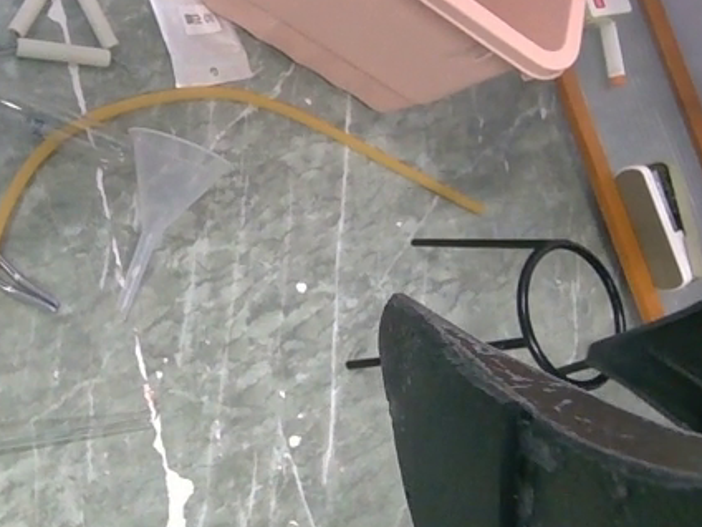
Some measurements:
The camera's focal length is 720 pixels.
I'd like to know which is nearer the camera: the surface at (249,20) or the surface at (28,111).
The surface at (28,111).
Estimate depth: the surface at (277,183).
46.8 cm.
what is distance of the surface at (216,254) to the camera
43.2 cm.
What distance is the surface at (351,345) from the camera at?
48.1 cm.
What's the as-the-crow-flies distance from the surface at (277,183) to the surface at (249,20)?
10.8 cm.
Measure the straight-line distance from the surface at (252,91) to the surface at (28,111).
15.2 cm.
Is the surface at (259,300) less than 64 cm from the camera? Answer yes or no.
Yes.
